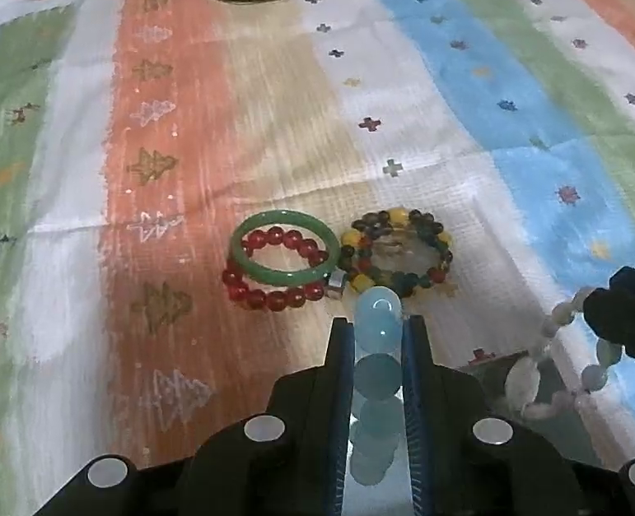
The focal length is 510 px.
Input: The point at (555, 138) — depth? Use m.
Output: 0.424 m.
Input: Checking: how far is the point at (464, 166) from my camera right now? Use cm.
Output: 40.0 cm.
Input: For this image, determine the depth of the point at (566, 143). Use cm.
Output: 42.1 cm.
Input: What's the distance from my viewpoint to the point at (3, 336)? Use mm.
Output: 300 mm.
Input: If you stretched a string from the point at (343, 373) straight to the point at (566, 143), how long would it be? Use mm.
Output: 414 mm.
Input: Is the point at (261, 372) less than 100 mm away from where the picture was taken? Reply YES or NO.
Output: NO.
